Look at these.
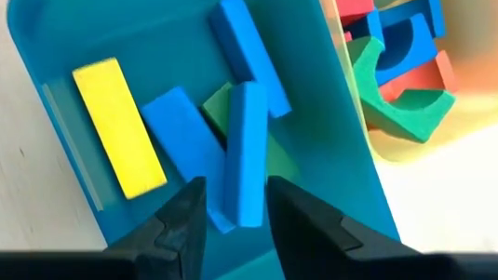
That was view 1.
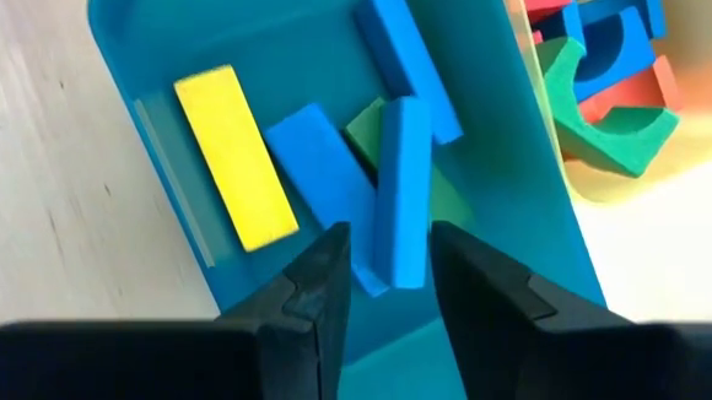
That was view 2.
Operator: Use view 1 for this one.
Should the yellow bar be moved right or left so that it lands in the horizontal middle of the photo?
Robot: right
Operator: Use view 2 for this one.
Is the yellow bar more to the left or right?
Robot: left
